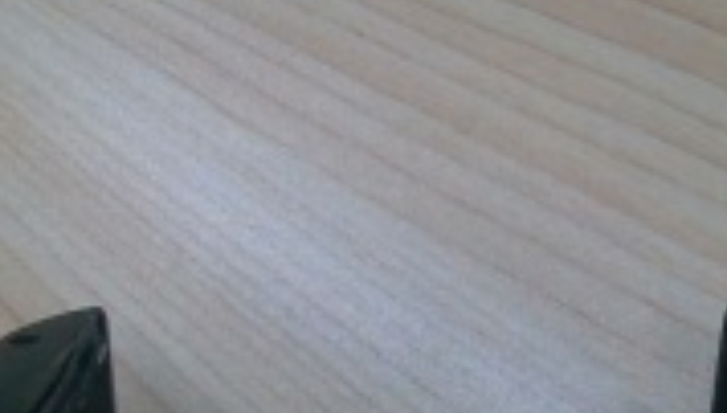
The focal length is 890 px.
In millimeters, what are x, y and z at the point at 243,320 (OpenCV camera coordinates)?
(-16, 15, 117)

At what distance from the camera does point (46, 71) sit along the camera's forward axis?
0.140 metres

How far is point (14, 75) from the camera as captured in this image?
0.140m

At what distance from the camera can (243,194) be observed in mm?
129

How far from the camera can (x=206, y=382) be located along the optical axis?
4.40 inches

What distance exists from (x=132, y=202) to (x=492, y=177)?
5.2cm

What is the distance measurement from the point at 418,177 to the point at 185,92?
0.039 metres

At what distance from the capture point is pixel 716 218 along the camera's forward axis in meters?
0.128

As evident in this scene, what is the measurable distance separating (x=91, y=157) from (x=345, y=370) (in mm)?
51

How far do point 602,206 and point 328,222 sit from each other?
0.129 ft

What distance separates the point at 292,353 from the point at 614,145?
0.059m

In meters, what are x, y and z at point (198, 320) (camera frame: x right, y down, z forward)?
(-0.022, 0.015, 0.117)

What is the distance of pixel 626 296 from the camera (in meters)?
0.121

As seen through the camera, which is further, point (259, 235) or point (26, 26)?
point (26, 26)

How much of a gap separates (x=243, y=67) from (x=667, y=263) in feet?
0.231

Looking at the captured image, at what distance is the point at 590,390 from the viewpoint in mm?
113

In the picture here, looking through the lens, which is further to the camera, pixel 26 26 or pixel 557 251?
pixel 26 26

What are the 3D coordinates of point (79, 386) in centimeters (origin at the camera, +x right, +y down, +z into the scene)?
(-2.5, 1.6, 7.7)

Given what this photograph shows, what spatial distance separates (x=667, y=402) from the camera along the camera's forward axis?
112mm

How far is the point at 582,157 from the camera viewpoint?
0.134 m

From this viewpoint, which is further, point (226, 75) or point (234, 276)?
point (226, 75)
